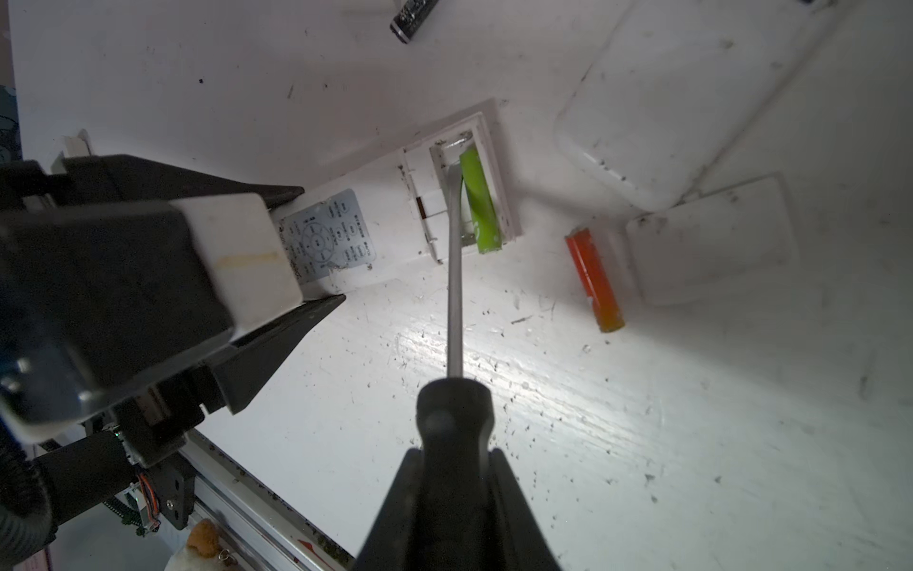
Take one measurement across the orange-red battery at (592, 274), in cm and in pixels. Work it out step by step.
True size ≈ 4.2 cm
Edge pixels: (575, 231), (614, 330)
Size in pixels = √((614 − 575)² + (330 − 231)²) = 106 px
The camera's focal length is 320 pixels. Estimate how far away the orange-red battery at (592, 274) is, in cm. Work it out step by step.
Distance from the camera = focal length × true size ÷ size in pixels = 320 × 4.2 ÷ 106 = 12.7 cm
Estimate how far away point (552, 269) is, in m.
0.148
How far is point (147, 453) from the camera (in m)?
0.114
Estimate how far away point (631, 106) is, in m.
0.113
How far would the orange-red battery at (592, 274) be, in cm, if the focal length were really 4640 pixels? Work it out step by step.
Distance from the camera = focal length × true size ÷ size in pixels = 4640 × 4.2 ÷ 106 = 183.8 cm
